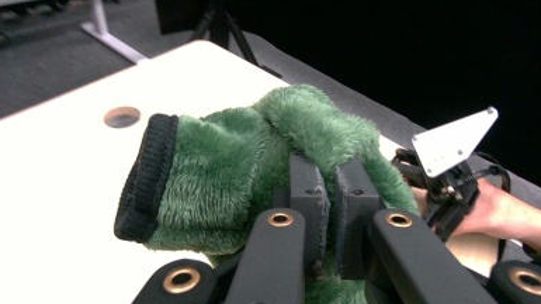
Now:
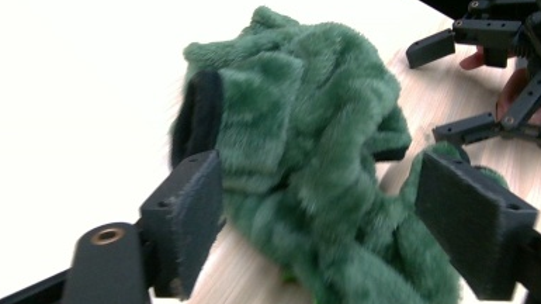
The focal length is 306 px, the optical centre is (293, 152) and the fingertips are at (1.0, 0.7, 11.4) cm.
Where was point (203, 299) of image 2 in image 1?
out of view
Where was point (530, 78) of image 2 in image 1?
[427, 204]
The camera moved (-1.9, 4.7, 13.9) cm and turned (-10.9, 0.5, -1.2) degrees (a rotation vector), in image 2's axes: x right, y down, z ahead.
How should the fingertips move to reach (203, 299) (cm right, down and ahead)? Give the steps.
In image 1: out of view, so can't triangulate
Depth ≈ 14.8 cm
Right of the camera = (x - centre x) · depth / focal length = (203 - 293) · 14.8 / 306 = -4.4 cm
Down from the camera = (y - centre y) · depth / focal length = (299 - 152) · 14.8 / 306 = 7.1 cm
Offset = (right, down, depth) - fingertips = (-4.4, 7.1, 14.8) - (1.0, 0.7, 11.4) = (-5.4, 6.4, 3.4) cm
Between the fingers? no
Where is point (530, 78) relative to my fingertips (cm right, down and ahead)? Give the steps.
In image 1: (427, 204)
Lens distortion: small
Without the rotation = (427, 204) rotated by (10.9, -0.5, 1.2) degrees = (421, 148)
Parallax in x = 421 - 530 = -109 px
Pixels from centre = 421 - 293 = 128 px
Depth = (focal length · move right - pixels from centre · move ahead) / parallax = (306 · (-1.9) - 128 · 13.9) / (-109) = (-581.4 - 1779.2) / (-109) = -2360.6 / (-109) = 21.7 cm
Right of the camera ≈ 17.0 cm
Down from the camera ≈ -5.3 cm
Offset = (right, down, depth) - fingertips = (17.0, -5.3, 21.7) - (1.0, 0.7, 11.4) = (16.0, -6.0, 10.3) cm
Between the fingers? no
